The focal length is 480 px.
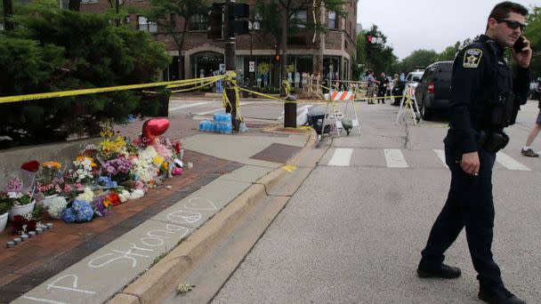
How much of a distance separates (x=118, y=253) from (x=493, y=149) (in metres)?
3.11

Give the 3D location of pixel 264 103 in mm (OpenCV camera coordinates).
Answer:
(-315, -2642, 26406)

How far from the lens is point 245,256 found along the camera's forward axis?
181 inches

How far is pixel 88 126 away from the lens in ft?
21.3

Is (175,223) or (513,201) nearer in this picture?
(175,223)

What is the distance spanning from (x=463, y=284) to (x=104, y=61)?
4.75 metres

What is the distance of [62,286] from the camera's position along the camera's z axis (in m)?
3.49

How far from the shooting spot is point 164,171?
681cm

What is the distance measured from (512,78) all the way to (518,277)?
1.64 metres

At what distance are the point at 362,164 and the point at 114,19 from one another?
16.9 ft

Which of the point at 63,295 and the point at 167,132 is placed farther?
the point at 167,132

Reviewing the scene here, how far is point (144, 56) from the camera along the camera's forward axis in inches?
264

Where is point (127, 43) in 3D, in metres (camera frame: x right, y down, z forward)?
(-1.91, -1.46, 6.50)

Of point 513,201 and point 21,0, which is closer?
point 513,201

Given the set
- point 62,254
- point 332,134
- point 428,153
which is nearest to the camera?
point 62,254

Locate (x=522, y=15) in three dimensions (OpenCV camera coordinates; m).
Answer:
(1.79, -0.97, 3.45)

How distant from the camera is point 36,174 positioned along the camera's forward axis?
529 cm

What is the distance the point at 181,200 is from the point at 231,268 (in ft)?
5.87

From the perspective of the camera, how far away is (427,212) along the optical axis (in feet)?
19.3

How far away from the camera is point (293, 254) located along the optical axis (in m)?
4.60

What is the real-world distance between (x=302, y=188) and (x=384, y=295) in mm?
3587

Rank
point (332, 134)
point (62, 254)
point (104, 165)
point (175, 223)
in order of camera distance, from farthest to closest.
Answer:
point (332, 134) → point (104, 165) → point (175, 223) → point (62, 254)

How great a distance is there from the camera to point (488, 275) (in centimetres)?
347
